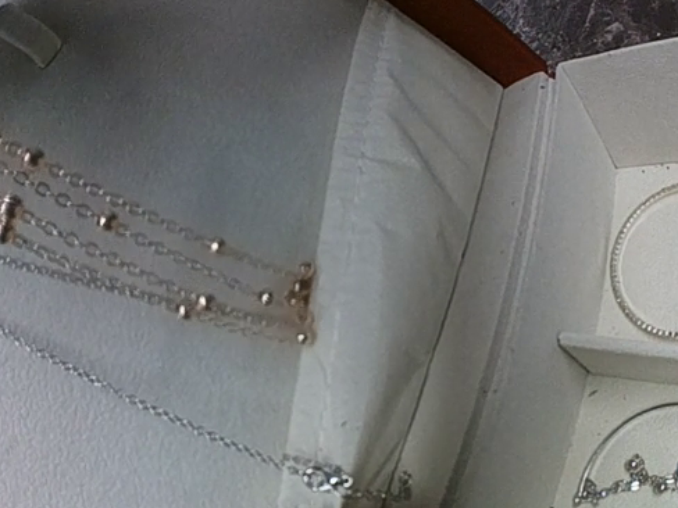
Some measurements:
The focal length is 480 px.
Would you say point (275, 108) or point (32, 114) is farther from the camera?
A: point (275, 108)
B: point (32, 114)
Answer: A: point (275, 108)
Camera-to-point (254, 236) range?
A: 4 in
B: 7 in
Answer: A: 4 in
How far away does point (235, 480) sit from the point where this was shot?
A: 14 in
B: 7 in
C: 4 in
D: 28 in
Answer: C: 4 in
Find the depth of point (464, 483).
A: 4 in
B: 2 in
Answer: A: 4 in
